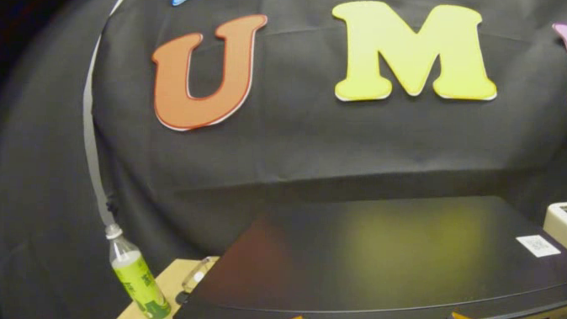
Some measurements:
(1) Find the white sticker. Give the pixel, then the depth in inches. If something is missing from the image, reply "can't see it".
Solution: x=538, y=246, 6 inches
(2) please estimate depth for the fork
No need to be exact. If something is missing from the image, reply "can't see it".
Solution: can't see it
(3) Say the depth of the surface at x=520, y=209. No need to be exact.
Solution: Around 16 inches.
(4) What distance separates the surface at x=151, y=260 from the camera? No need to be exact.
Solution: About 28 inches.
